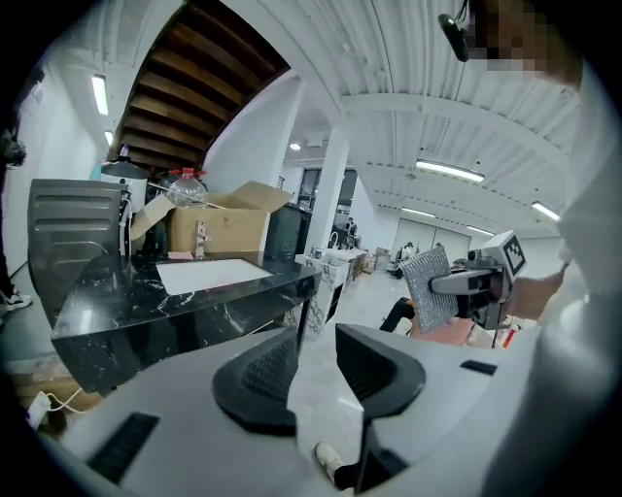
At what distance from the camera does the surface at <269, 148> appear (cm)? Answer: 118.7 centimeters
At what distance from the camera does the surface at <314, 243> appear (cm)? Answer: 195.5 centimeters
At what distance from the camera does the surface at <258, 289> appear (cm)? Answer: 45.9 centimeters
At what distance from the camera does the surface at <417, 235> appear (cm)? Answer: 446.4 centimeters
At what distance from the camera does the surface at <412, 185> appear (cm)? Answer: 331.2 centimeters
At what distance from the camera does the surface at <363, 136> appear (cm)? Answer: 210.1 centimeters
